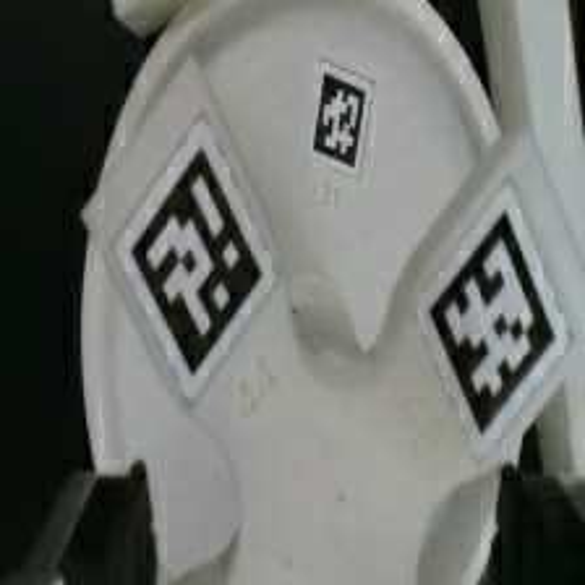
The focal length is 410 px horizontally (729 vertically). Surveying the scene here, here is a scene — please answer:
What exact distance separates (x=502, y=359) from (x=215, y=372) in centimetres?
6.4

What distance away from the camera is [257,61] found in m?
0.19

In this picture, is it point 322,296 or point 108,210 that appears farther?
point 322,296

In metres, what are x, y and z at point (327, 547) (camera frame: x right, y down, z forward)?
(0.007, 0.033, 0.095)

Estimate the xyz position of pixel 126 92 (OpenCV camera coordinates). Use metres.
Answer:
(-0.080, -0.052, 0.195)

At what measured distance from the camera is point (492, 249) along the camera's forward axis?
90 millimetres

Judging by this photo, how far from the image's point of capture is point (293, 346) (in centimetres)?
9.1

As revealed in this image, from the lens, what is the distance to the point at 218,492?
0.21 metres

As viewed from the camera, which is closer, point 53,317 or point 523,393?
point 523,393

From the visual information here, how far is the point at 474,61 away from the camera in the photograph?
0.20 metres

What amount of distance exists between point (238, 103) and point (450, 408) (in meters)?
0.13

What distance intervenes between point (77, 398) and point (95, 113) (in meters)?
0.08

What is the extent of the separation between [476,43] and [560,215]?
122 mm

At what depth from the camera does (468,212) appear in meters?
0.09

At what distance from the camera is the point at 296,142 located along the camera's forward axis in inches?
7.70

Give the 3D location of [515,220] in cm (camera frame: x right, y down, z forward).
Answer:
(4.8, -0.8, 9.0)

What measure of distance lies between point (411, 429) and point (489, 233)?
3.0 cm

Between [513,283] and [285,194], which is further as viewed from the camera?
[285,194]

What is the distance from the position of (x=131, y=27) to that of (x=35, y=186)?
6.8 centimetres

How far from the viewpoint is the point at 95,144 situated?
19.6cm

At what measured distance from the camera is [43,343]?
0.20 metres
